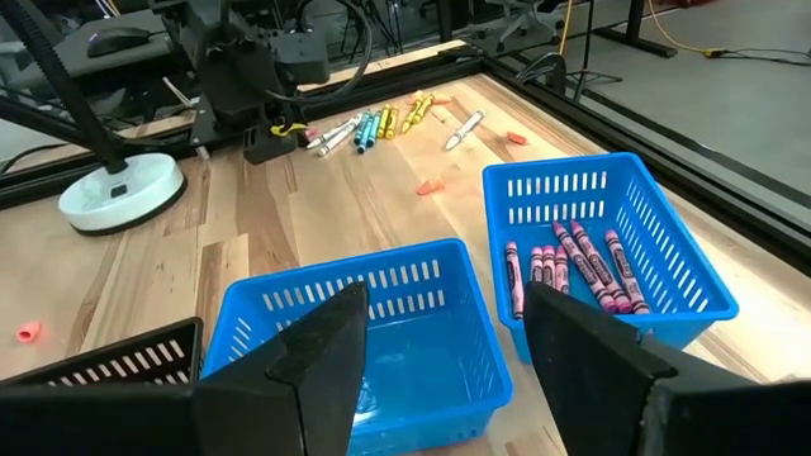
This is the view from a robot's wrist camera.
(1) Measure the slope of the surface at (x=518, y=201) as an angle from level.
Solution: About 81°
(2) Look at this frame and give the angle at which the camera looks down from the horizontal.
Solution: About 40°
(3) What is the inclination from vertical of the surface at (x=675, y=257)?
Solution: About 3°
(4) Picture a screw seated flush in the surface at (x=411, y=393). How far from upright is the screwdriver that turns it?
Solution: About 1°
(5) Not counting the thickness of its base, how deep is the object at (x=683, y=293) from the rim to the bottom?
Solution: About 6 cm
